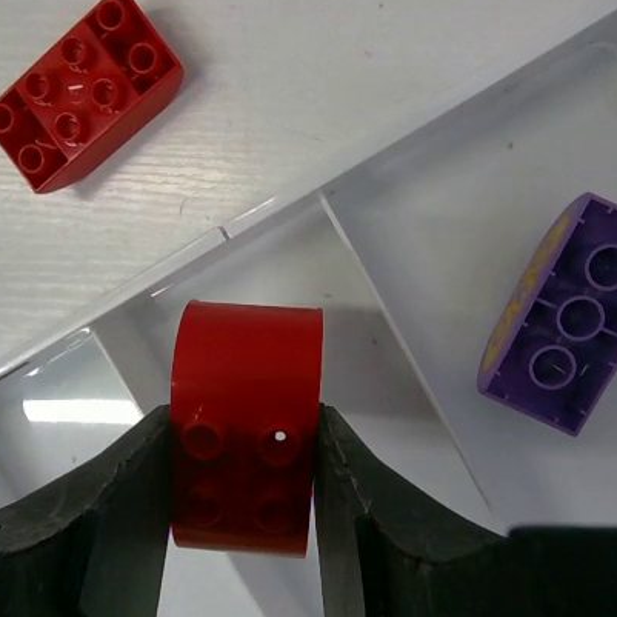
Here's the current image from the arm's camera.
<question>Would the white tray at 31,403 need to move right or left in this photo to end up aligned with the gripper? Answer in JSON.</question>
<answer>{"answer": "right"}</answer>
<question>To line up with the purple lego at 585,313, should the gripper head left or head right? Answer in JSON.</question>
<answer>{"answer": "right"}</answer>
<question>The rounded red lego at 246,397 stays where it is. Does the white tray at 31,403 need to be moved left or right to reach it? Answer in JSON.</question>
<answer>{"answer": "right"}</answer>
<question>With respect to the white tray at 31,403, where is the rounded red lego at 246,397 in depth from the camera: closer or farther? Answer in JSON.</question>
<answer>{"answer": "closer"}</answer>
